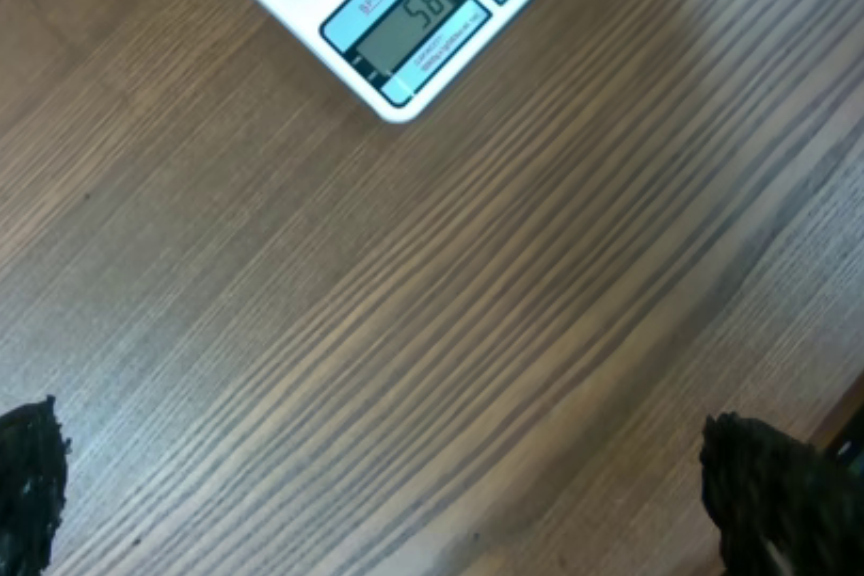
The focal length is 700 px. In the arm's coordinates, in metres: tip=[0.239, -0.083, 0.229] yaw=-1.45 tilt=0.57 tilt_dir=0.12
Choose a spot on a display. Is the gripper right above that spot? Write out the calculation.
Display: pixel (425, 7)
Spot straight below the gripper: (398, 329)
Error right in the image ≈ 0.010 m
Error up in the image ≈ 0.153 m
Image right, in the arm's axes = (cos(yaw), sin(yaw)) = (cos(-1.45), sin(-1.45)) = (0.121, -0.993)
Image up, in the arm's axes = (-sin(yaw), cos(yaw)) = (0.993, 0.121)
Move = error right · image right + error up · image up = 0.010 · (0.121, -0.993) + 0.153 · (0.993, 0.121) = (0.153, 0.009) m
New position = tip + move = (0.239, -0.083) + (0.153, 0.009) = (0.392, -0.074) m
Length of the move = √(0.153² + 0.009²) = 0.153 m
Lined up (within 0.02 m)? 0.153 ≥ 0.02, so no
